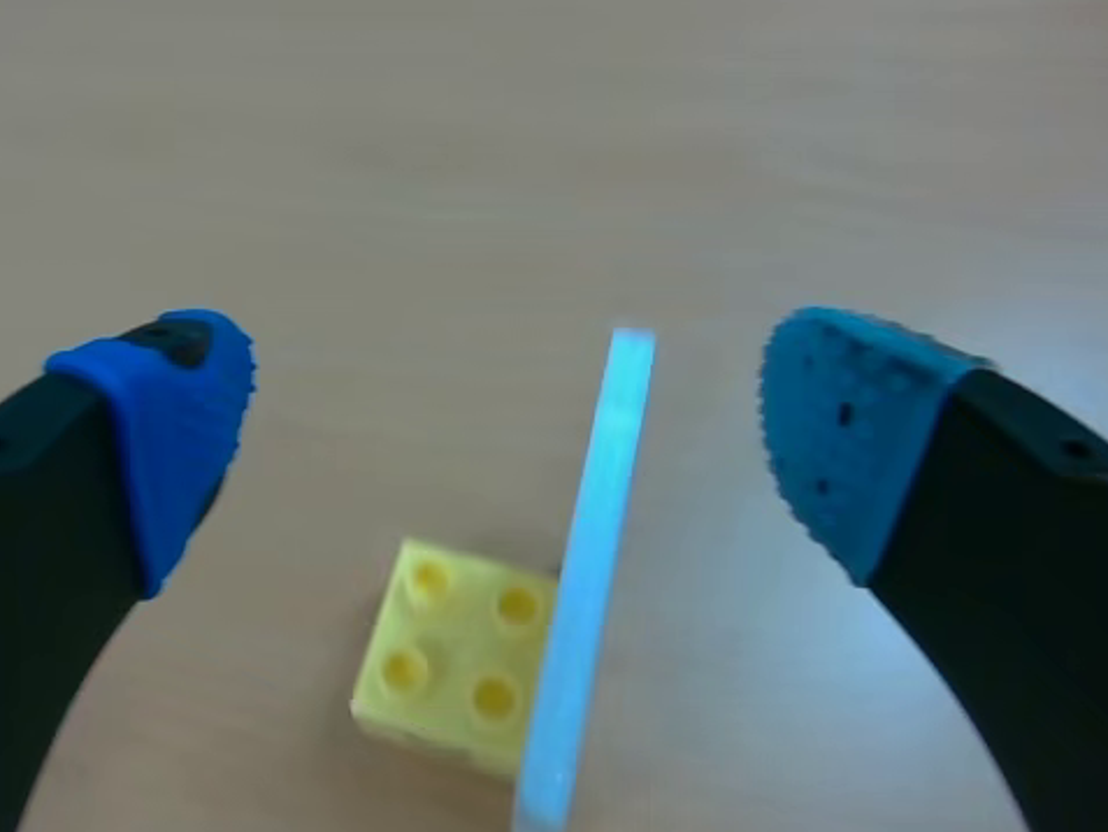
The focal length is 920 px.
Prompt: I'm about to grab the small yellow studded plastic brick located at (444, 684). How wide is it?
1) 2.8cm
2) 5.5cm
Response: 1

